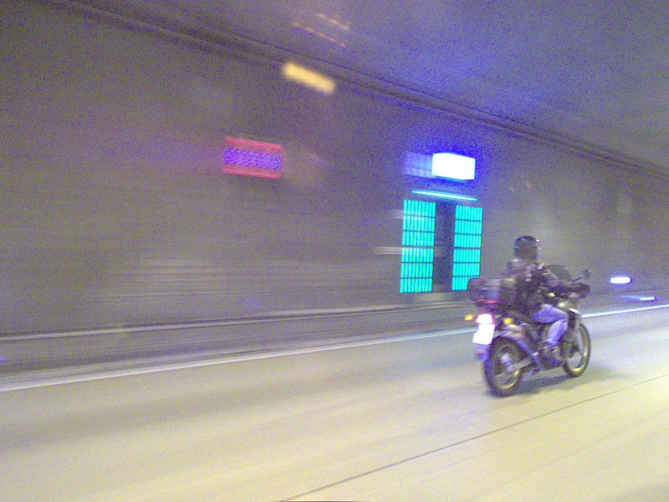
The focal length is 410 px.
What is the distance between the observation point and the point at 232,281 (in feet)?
24.5

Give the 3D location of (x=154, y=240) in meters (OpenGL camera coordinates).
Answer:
(-2.97, 0.17, -6.69)

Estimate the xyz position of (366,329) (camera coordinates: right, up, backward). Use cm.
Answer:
(60, -143, -780)

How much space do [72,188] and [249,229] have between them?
9.26ft

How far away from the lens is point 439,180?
1039 cm

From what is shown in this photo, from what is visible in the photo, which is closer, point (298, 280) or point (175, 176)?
point (175, 176)

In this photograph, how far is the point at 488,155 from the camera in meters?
11.4

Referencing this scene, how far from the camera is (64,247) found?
5996 mm

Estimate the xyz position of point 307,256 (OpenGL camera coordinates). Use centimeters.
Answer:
(-54, -11, -833)

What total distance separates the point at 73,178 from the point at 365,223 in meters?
5.53

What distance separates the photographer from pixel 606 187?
15.4 meters

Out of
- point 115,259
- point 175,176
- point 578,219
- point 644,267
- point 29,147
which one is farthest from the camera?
point 644,267

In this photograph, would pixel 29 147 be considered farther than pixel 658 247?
No

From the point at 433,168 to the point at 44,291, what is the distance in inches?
330

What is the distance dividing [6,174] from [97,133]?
1.31m

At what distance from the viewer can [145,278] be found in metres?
6.63

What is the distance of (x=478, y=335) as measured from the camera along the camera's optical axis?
3963mm

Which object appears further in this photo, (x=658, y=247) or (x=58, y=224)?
(x=658, y=247)

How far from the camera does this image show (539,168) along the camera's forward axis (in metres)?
12.9

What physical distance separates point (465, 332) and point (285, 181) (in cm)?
486

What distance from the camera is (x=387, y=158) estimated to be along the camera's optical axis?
934 cm

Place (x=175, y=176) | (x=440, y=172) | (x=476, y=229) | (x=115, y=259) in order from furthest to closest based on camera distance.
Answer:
(x=476, y=229), (x=440, y=172), (x=175, y=176), (x=115, y=259)

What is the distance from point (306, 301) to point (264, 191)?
2274 mm
